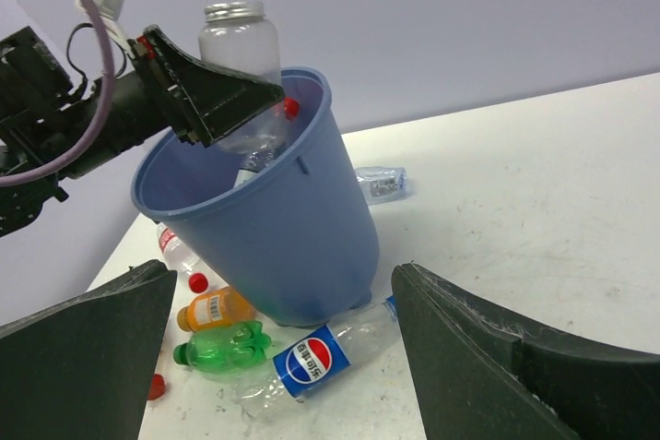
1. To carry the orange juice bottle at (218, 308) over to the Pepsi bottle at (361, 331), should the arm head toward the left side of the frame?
no
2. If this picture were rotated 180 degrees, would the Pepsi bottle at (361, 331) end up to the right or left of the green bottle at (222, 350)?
left
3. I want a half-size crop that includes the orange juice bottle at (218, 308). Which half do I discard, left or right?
right
